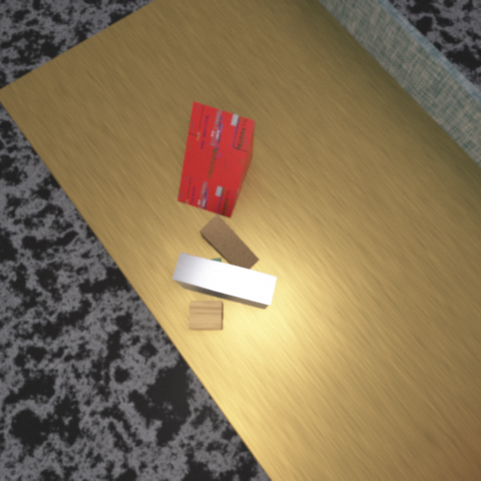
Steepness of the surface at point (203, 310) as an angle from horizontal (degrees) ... 0°
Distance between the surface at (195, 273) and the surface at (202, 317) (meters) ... 0.091 m
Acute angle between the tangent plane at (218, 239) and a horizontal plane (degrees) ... 25°
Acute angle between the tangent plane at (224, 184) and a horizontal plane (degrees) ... 46°
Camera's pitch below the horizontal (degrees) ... 76°
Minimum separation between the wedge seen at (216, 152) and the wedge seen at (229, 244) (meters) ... 0.013 m
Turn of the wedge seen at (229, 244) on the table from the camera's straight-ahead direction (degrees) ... 46°
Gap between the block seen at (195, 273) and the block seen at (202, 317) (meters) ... 0.008 m
